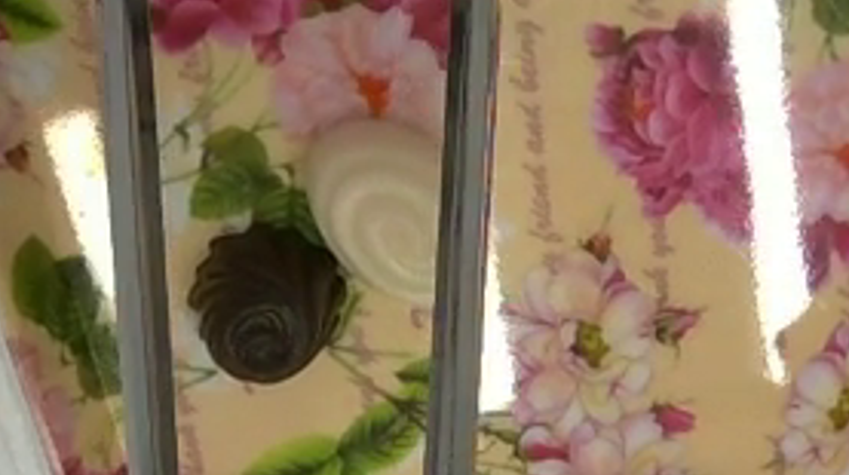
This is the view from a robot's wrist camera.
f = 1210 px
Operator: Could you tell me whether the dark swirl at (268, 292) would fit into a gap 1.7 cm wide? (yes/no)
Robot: no
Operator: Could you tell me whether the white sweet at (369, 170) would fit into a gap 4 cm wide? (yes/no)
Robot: yes
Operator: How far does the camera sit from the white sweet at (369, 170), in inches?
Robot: Measured from the camera, the white sweet at (369, 170) is 8.2 in away.
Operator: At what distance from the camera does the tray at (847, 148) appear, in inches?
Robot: From the lens, the tray at (847, 148) is about 8.6 in away.
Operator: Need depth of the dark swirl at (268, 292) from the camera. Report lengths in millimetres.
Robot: The z-distance from the camera to the dark swirl at (268, 292) is 215 mm.
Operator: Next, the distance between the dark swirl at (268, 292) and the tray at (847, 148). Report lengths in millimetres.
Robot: A straight line from the dark swirl at (268, 292) to the tray at (847, 148) would be 109 mm long.
